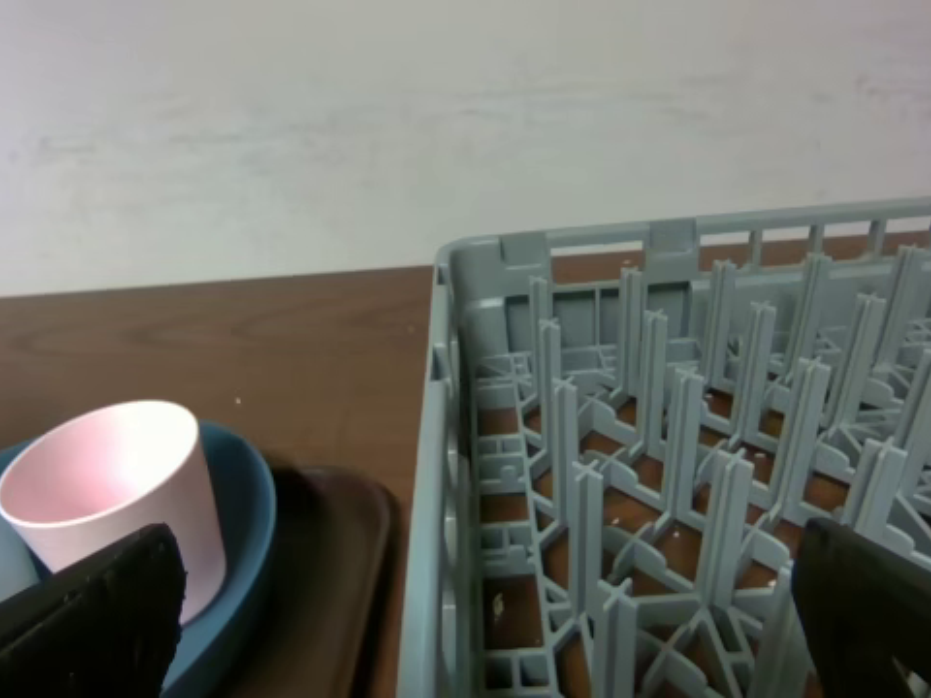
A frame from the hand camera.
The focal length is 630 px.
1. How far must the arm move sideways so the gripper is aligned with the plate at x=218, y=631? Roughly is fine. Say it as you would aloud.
Left nine centimetres.
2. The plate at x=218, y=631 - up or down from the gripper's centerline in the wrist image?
Down.
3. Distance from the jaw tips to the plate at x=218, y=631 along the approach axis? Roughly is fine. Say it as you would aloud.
Nine centimetres.
